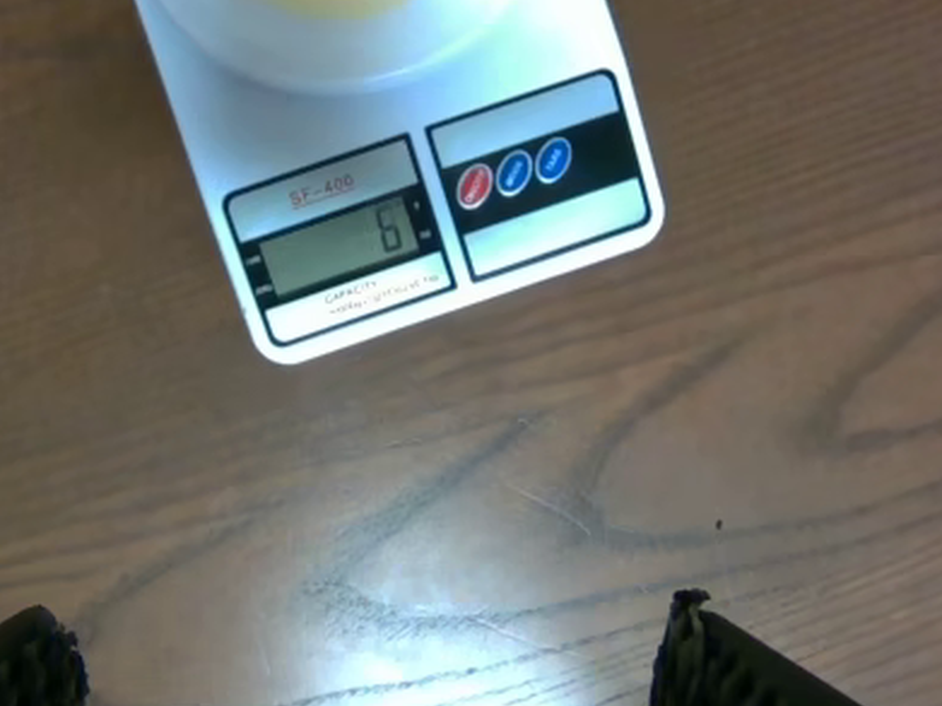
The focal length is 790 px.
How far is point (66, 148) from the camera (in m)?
0.29
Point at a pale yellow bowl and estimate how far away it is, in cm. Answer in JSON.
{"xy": [350, 3], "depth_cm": 21.4}
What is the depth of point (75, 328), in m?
0.29
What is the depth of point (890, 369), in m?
0.29
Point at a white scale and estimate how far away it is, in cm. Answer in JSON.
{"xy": [425, 172], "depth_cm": 26.7}
